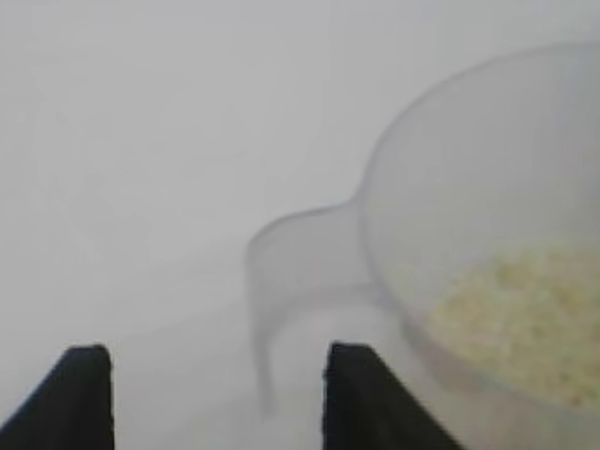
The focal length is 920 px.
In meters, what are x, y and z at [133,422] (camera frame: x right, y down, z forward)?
(-0.036, 0.042, 0.196)

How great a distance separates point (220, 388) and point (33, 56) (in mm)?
162

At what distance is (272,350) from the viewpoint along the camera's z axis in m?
0.206

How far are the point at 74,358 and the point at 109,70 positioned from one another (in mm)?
199

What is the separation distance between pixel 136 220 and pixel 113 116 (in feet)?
0.163

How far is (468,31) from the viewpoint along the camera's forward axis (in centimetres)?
29.0

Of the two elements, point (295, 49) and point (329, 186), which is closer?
point (329, 186)

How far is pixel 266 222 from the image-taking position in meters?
0.237

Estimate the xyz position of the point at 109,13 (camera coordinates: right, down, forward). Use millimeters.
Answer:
(-68, -76, 323)

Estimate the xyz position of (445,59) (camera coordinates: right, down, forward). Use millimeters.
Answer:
(44, -50, 280)

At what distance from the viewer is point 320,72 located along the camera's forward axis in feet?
0.928

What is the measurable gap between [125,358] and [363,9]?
0.153 metres

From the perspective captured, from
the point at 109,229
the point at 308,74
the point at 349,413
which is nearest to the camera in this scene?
the point at 349,413

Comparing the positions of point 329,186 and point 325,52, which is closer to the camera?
point 329,186

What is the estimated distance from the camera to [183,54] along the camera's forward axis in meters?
0.299

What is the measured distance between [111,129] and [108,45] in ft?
0.159

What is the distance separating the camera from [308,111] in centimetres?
26.9

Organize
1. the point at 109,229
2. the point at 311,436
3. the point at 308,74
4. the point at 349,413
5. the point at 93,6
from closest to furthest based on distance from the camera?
1. the point at 349,413
2. the point at 311,436
3. the point at 109,229
4. the point at 308,74
5. the point at 93,6

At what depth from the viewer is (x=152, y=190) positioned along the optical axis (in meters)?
0.250

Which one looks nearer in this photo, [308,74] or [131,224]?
[131,224]

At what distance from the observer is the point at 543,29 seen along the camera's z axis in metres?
0.285

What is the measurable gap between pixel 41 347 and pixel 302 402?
0.212 ft

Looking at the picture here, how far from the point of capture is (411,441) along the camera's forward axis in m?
0.096
